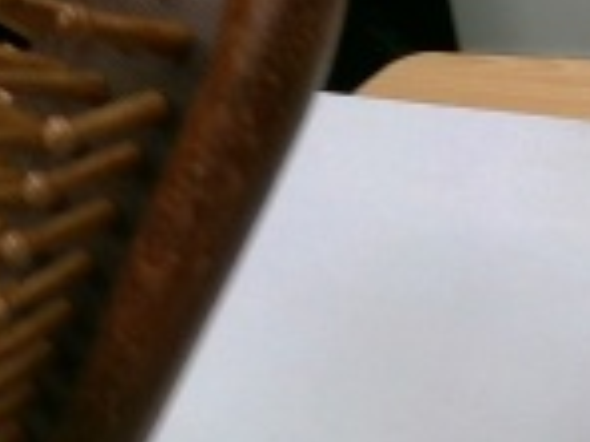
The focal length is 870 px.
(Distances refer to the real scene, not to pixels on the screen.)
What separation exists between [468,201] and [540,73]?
163mm

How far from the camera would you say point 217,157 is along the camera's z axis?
100 mm

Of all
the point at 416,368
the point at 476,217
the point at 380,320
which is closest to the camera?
the point at 416,368

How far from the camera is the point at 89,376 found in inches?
4.22

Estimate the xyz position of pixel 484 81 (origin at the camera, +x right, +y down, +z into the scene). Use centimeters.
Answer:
(11.8, -8.8, 56.3)

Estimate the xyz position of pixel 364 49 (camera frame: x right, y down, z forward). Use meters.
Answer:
(0.121, -0.308, 1.583)

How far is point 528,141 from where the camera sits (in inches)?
17.94

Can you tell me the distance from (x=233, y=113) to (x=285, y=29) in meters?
0.011

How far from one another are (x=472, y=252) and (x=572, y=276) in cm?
4.7

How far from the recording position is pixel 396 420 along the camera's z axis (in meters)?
0.325

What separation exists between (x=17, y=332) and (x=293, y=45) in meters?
0.051

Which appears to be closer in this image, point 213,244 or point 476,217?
point 213,244

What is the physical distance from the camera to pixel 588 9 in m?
1.567

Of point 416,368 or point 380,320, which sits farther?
point 380,320

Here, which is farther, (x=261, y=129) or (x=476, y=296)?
(x=476, y=296)

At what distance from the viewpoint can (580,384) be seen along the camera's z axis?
31.4 cm

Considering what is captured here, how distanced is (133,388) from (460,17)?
5.632 feet

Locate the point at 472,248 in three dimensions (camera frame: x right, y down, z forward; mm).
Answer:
(78, 13, 397)

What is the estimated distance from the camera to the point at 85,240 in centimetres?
11.0

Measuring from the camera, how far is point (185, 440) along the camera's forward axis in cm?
34.8

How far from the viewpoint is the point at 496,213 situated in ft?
1.353

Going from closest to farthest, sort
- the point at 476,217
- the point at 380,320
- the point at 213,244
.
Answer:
1. the point at 213,244
2. the point at 380,320
3. the point at 476,217
